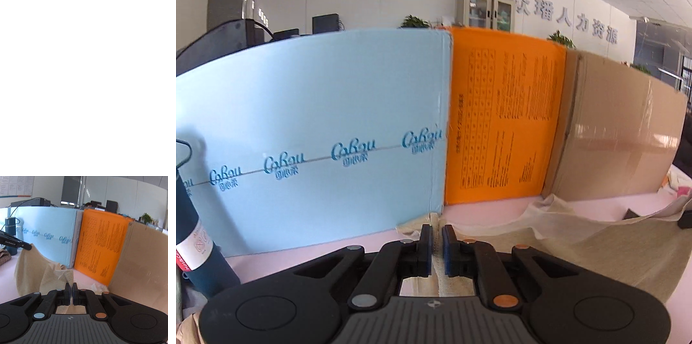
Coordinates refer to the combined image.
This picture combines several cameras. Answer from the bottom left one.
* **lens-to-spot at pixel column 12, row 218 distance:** 0.4 m.
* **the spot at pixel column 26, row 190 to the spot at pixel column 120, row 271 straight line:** 2.9 m.
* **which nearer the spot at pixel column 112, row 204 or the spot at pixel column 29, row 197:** The spot at pixel column 29, row 197.
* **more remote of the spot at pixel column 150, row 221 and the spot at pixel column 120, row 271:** The spot at pixel column 150, row 221.
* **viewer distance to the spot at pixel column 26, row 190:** 1.9 m.
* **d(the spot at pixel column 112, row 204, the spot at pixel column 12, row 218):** 3.6 m.
